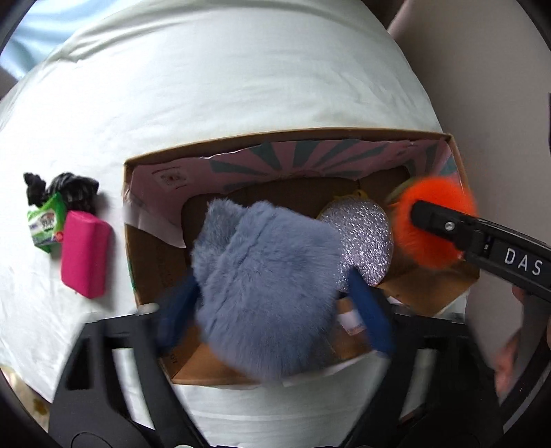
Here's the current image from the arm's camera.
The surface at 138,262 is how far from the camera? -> roughly 0.113 m
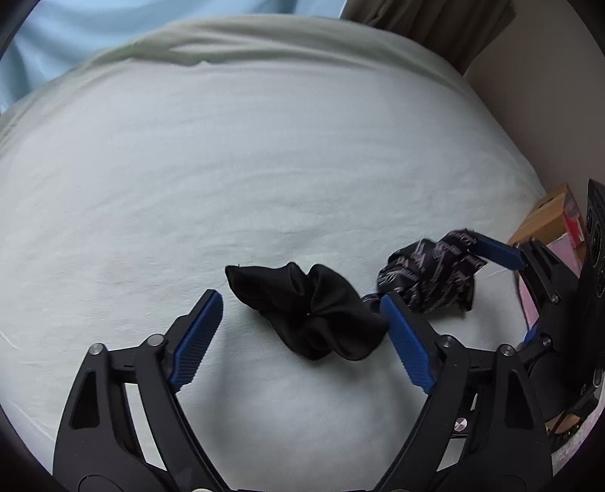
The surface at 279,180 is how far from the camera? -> roughly 0.151 m
